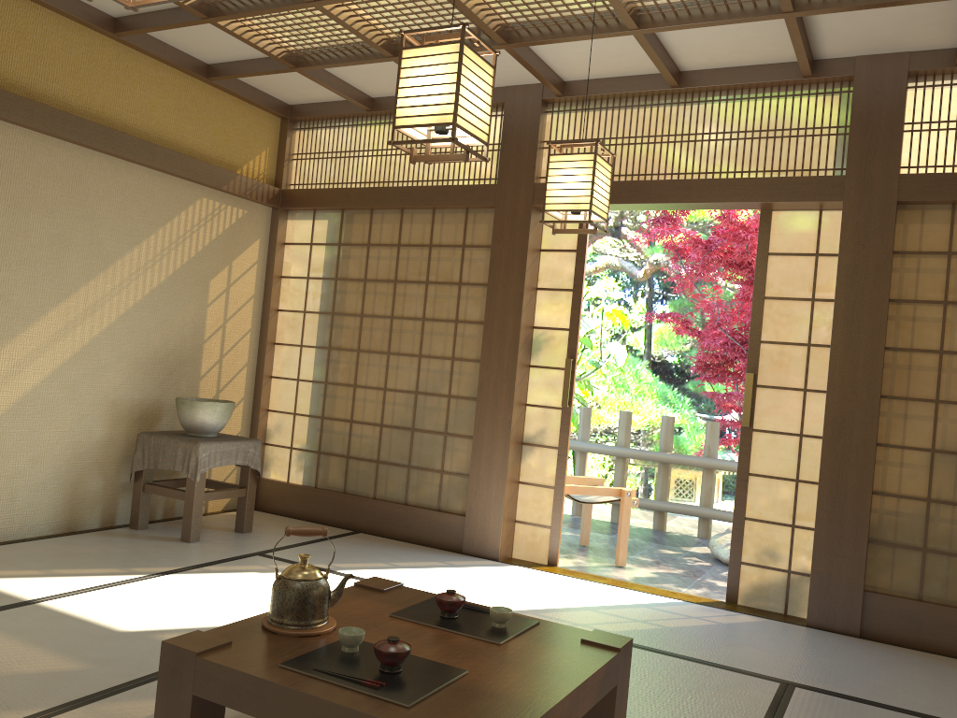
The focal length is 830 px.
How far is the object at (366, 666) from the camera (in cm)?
218.2
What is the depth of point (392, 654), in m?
2.136
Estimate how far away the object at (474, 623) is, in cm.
270.1
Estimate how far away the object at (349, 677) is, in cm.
208.4
